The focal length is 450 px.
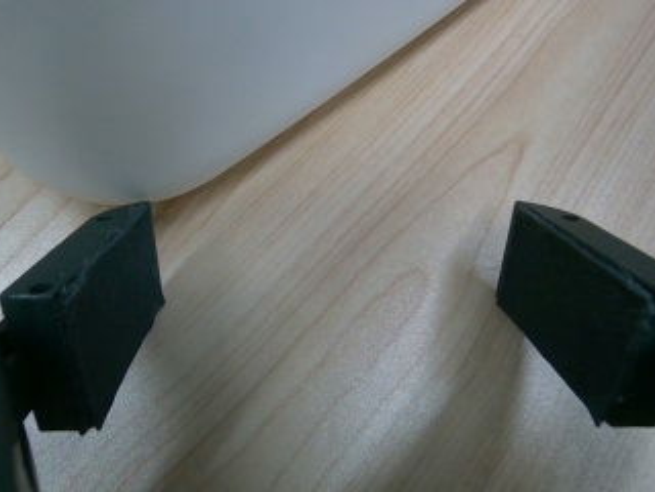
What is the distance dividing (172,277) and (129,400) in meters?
0.028

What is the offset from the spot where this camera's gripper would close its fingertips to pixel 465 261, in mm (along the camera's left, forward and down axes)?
(-34, 0, 8)

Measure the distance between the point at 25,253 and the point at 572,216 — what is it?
118 mm

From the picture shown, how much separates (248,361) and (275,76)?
0.060m

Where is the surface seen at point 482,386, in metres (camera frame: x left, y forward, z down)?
(-0.033, 0.096, 0.030)

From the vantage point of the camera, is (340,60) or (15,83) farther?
(340,60)

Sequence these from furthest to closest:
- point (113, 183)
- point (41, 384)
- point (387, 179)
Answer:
point (387, 179) > point (113, 183) > point (41, 384)

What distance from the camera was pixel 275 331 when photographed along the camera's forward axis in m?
0.099

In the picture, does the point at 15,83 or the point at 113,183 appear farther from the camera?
the point at 113,183

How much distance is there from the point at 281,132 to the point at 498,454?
92 mm

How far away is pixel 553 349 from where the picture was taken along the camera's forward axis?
2.96 inches

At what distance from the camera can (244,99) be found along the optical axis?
0.282ft

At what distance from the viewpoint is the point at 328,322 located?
10.0 centimetres

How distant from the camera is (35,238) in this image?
0.104 meters

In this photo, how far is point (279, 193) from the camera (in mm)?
113

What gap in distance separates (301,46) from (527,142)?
7.1cm

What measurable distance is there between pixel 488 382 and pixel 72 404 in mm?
80

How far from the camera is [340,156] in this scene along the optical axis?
118 millimetres

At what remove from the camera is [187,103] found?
0.077 m

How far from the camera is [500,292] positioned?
10.3cm

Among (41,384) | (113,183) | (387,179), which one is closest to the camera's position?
(41,384)

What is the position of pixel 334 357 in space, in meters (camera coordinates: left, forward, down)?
(-0.001, 0.097, 0.024)

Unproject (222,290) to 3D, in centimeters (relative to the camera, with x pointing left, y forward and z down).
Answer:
(2.5, 10.2, 1.0)

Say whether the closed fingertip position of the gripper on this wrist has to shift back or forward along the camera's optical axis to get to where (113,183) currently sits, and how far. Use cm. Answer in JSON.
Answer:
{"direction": "back", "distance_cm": 2.2}

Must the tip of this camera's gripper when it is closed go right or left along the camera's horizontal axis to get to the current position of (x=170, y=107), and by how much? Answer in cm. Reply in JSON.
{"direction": "left", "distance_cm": 2.6}

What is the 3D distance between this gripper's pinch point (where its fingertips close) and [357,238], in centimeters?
0.9

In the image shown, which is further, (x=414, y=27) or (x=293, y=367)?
(x=414, y=27)
